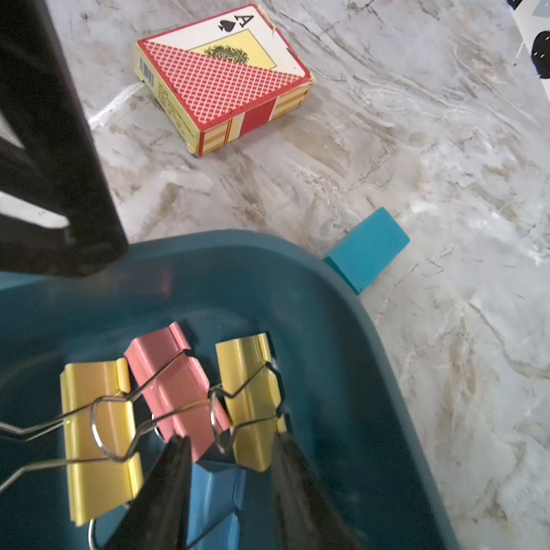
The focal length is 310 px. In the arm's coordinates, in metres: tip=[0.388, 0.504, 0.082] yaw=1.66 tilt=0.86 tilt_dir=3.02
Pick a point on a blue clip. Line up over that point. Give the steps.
Blue clip: pixel (215, 495)
Where the gripper would land: (212, 436)
Gap right in the image ≈ 0.001 m
Gap up in the image ≈ -0.019 m
Image right, in the arm's axes = (cos(yaw), sin(yaw)) = (cos(1.66), sin(1.66)) = (-0.089, 0.996)
Image up, in the arm's axes = (-sin(yaw), cos(yaw)) = (-0.996, -0.089)
Move = gap right × image right + gap up × image up = 0.001 × (-0.089, 0.996) + (-0.019) × (-0.996, -0.089) = (0.019, 0.003) m
Goal = tip + move = (0.388, 0.504) + (0.019, 0.003) = (0.407, 0.507) m
Length of the move = √(0.019² + 0.003²) = 0.019 m
Lined up before the move (within 0.02 m)? 0.019 < 0.02, so yes
